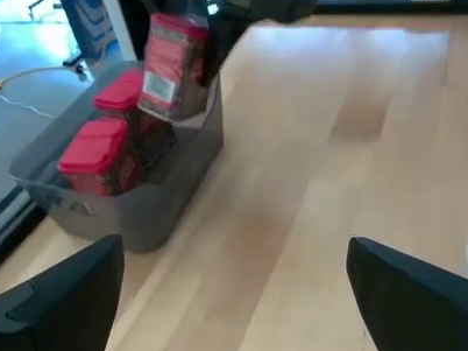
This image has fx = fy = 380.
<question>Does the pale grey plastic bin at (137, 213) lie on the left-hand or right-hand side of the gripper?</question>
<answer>Left</answer>
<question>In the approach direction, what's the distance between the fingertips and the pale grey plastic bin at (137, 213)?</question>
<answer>Around 175 millimetres</answer>
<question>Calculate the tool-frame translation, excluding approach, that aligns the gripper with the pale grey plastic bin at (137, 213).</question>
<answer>Left by 53 millimetres; down by 65 millimetres</answer>
